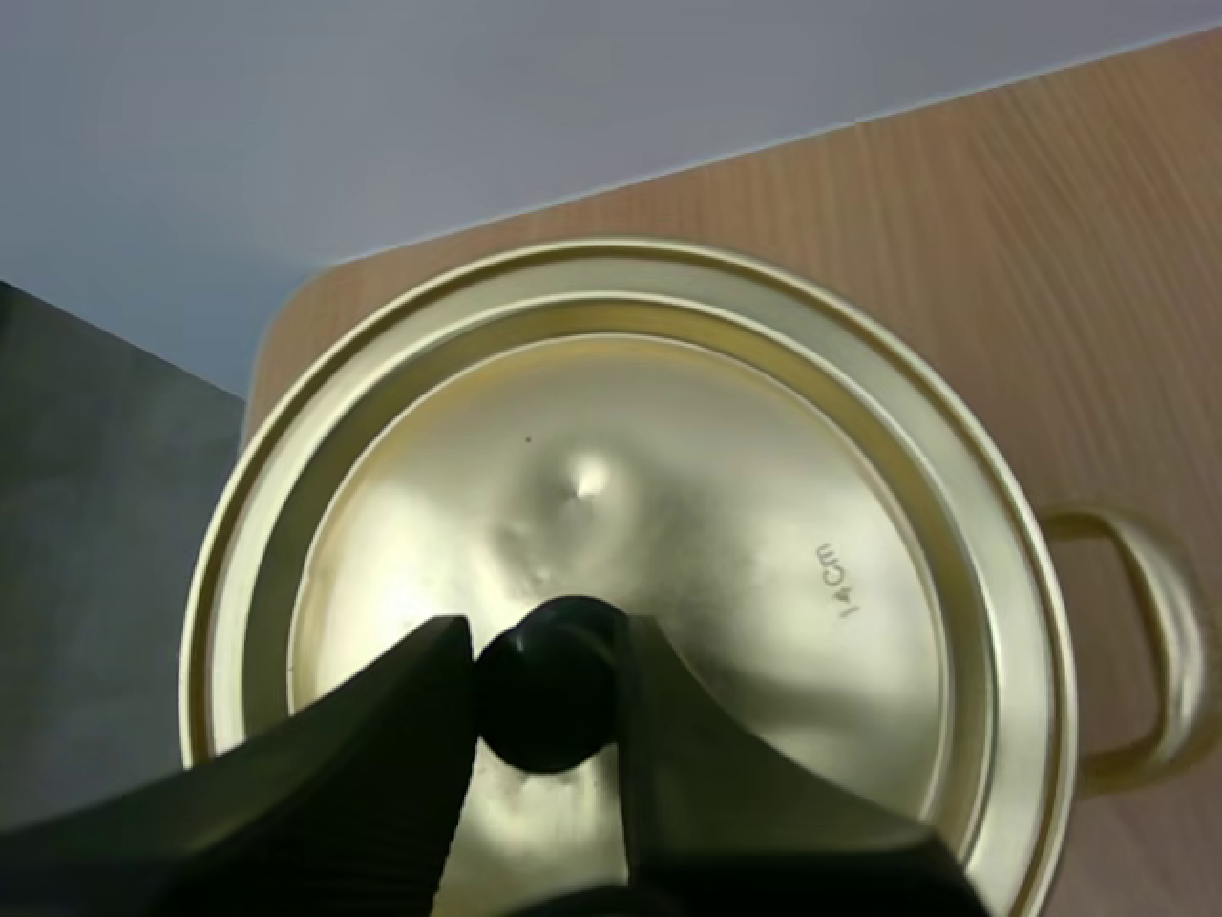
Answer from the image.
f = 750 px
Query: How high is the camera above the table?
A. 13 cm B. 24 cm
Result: B.
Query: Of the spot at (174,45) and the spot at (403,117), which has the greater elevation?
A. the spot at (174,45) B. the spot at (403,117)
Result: A.
